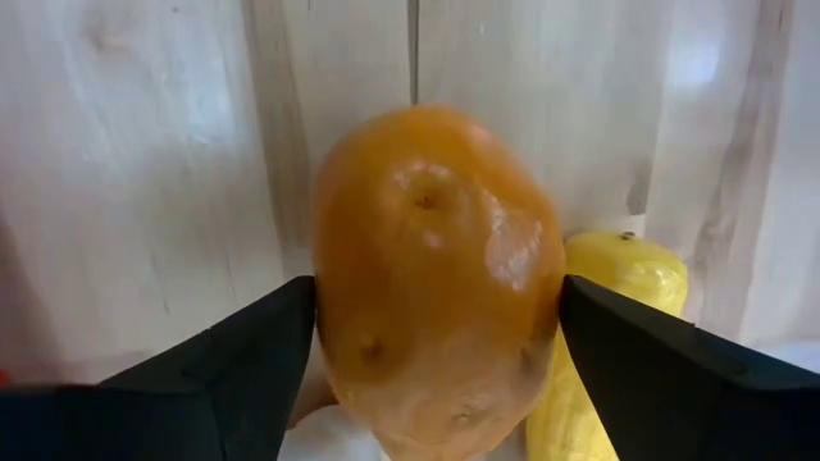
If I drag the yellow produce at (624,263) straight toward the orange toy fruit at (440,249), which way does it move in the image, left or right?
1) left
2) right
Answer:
1
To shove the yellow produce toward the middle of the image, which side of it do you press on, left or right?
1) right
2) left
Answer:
1
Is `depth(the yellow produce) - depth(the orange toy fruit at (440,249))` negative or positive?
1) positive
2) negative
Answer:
1
